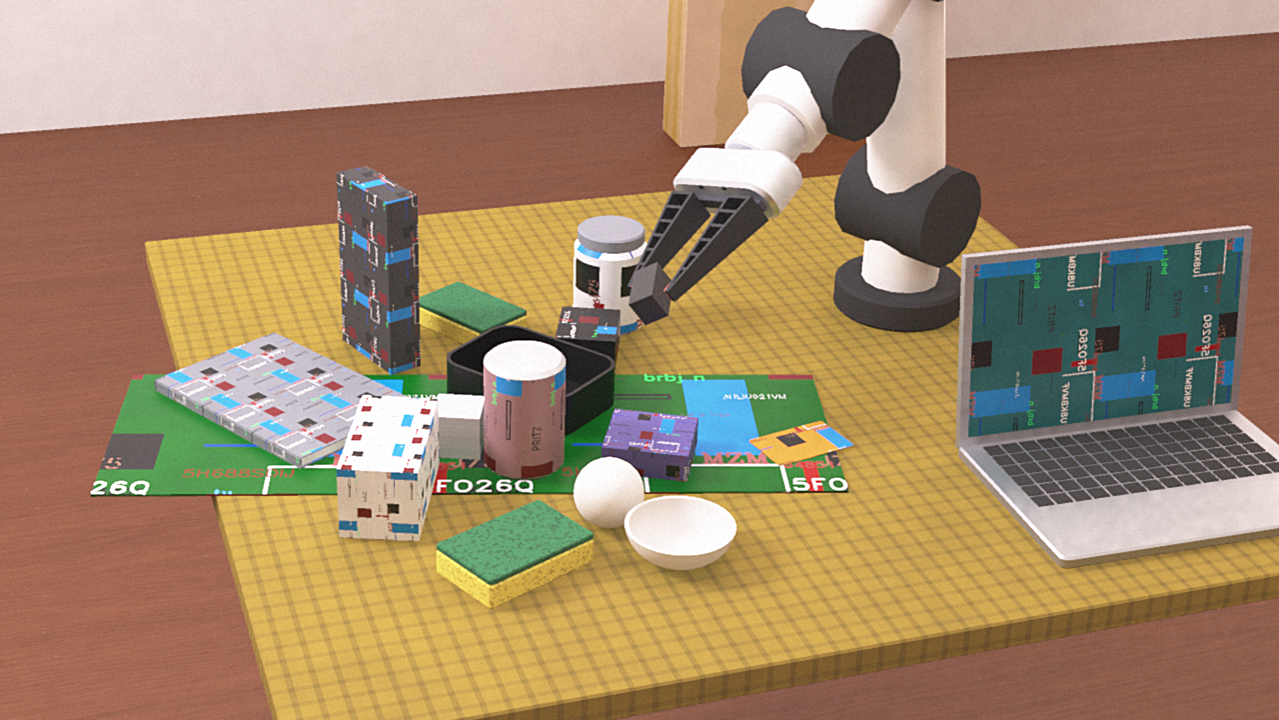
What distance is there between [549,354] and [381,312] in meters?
0.249

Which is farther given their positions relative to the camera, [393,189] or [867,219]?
[867,219]

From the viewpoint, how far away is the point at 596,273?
2002mm

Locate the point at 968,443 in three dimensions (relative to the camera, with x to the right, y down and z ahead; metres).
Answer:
(0.312, 0.079, 1.831)

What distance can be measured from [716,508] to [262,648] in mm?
409

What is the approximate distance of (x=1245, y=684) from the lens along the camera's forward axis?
264.9 cm

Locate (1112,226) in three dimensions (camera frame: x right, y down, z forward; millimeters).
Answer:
(1003, -283, 4093)

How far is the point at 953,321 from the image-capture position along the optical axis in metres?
2.103

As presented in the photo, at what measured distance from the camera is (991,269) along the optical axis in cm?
178.5

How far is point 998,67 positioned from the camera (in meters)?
5.028

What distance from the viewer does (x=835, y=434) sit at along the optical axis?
1.861m

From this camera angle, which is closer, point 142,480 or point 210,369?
point 142,480

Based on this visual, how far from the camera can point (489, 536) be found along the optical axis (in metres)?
1.628

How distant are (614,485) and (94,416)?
5.825ft

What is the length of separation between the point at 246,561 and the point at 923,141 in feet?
2.700

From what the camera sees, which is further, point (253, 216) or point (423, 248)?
point (253, 216)

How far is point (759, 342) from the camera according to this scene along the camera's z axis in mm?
2040

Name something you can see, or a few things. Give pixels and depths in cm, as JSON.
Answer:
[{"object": "laptop", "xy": [1115, 395], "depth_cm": 186.6}, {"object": "book", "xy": [276, 397], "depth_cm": 186.6}]
